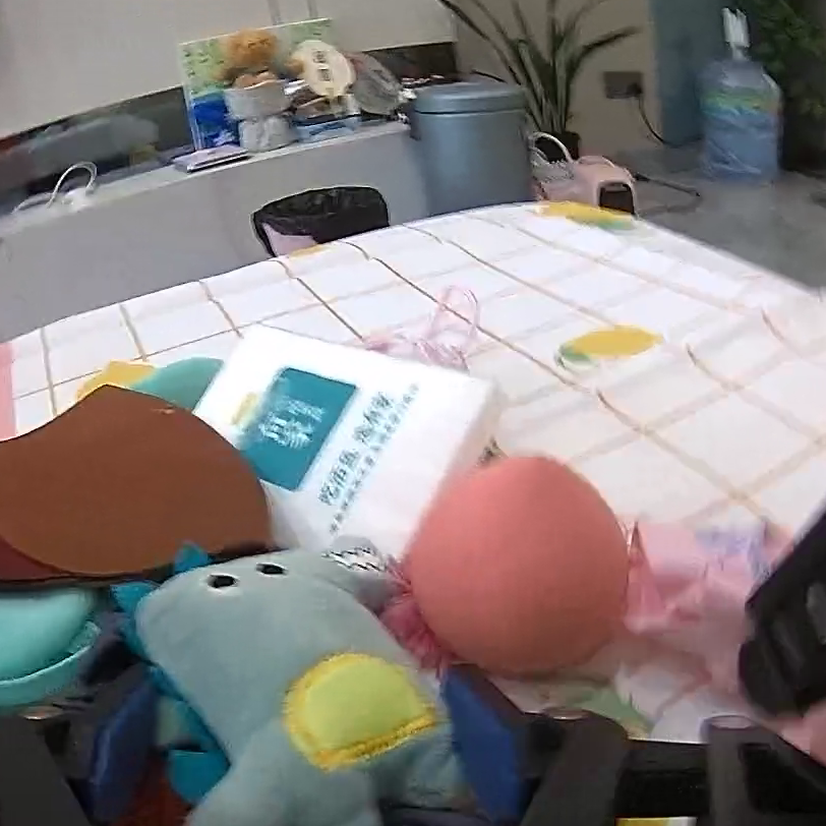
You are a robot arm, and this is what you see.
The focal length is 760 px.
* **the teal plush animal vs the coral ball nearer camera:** teal plush animal
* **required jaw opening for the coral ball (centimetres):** 5
